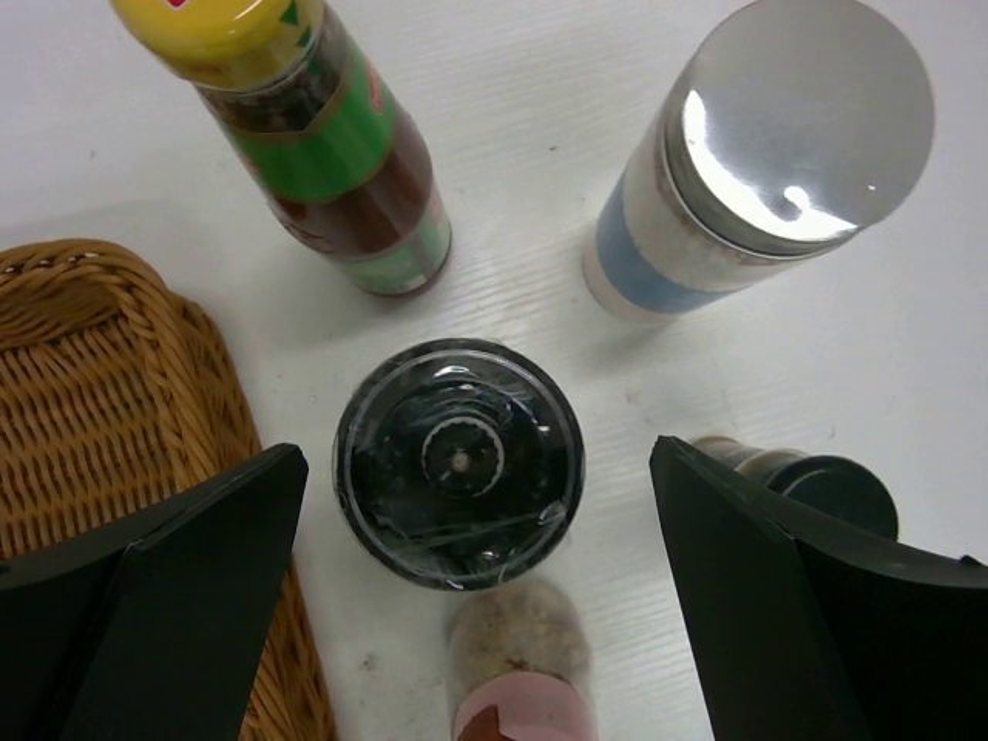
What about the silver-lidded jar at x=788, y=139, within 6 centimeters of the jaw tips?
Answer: No.
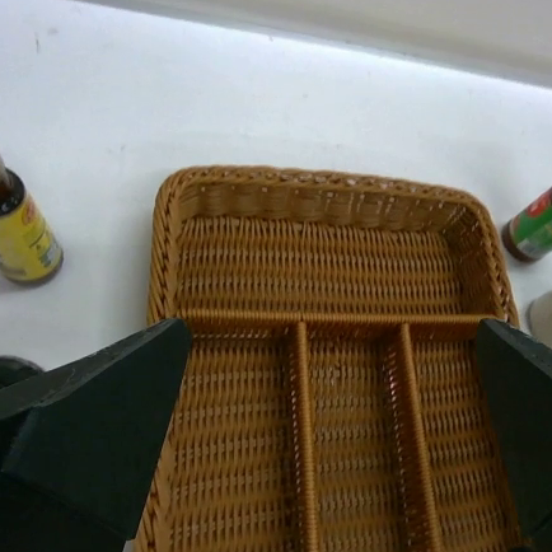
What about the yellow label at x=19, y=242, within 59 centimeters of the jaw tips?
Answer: Yes.
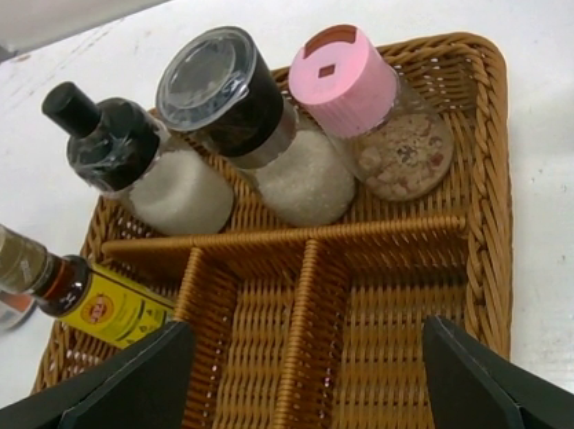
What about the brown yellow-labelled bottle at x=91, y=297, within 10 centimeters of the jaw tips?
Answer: No.
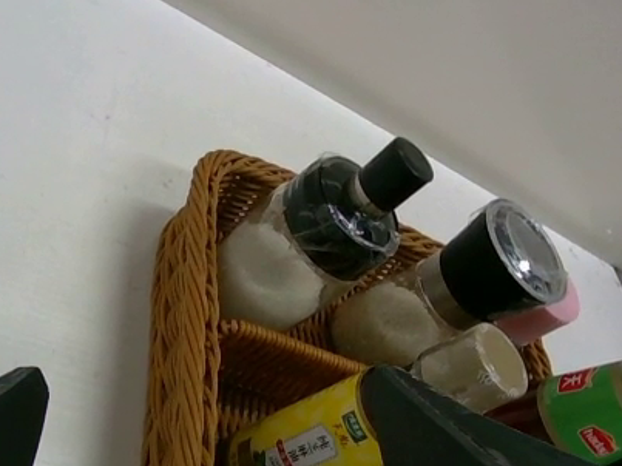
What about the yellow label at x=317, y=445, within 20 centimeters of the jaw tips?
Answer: Yes.
